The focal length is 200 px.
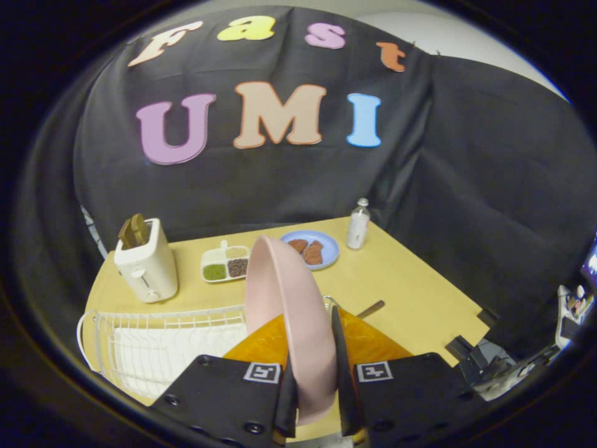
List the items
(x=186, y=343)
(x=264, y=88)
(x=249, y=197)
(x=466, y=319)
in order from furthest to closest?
(x=249, y=197)
(x=264, y=88)
(x=466, y=319)
(x=186, y=343)

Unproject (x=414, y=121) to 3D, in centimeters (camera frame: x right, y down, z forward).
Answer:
(63.4, -68.3, 87.7)

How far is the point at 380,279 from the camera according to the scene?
560 millimetres

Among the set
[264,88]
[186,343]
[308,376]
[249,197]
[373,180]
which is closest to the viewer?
[308,376]

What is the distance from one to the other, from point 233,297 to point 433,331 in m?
0.532

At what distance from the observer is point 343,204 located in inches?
39.83

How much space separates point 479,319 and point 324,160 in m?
0.932

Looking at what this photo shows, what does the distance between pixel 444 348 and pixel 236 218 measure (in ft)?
3.043

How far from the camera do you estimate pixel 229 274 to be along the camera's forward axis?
54.8cm

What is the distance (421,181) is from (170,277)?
1.291 m

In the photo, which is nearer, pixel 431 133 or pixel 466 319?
pixel 466 319

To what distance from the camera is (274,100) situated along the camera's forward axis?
2.162 feet

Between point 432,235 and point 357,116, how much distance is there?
86.3 centimetres

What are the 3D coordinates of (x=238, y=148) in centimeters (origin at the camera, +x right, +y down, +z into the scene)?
(-24.0, -33.9, 72.5)

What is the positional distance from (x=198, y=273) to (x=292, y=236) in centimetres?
37.1

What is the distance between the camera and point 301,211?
96.5cm

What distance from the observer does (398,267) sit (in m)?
0.609

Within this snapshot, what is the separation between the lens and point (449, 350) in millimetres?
282

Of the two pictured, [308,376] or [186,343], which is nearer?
[308,376]

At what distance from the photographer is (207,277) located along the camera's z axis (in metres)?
0.527

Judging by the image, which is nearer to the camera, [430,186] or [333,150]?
[333,150]

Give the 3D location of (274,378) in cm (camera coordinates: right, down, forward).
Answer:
(-1.1, 6.6, 5.5)

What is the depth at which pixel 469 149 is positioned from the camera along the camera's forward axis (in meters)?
0.699
